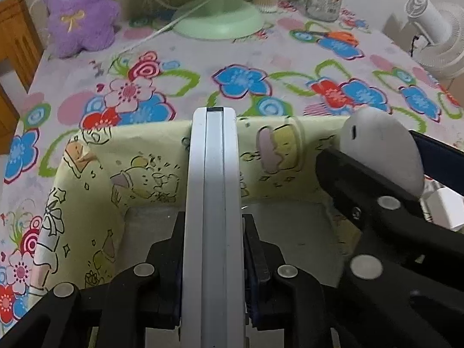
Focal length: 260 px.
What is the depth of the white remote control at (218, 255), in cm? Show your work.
Physical span ≈ 2.0 cm
Edge pixels: (182, 255), (243, 255)
Apparent span = 243 − 182 = 61 px
Depth = focal length × physical span / apparent span = 260 × 2.0 / 61 = 8.5 cm
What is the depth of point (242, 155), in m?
0.164
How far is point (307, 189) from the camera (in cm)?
19.3
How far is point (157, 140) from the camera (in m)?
0.153
